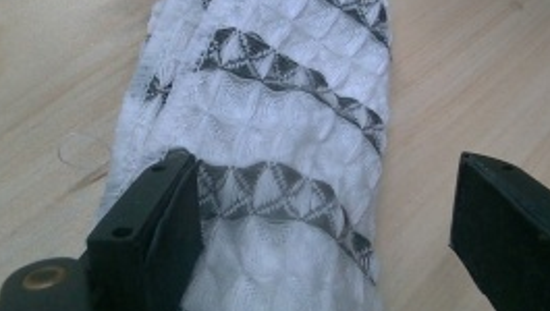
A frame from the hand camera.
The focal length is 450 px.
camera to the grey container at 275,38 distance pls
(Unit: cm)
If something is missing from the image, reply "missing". missing
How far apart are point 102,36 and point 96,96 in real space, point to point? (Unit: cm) 2.4
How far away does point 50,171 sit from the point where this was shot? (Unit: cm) 13.0
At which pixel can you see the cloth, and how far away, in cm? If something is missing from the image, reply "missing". 270,179, 10.5 cm
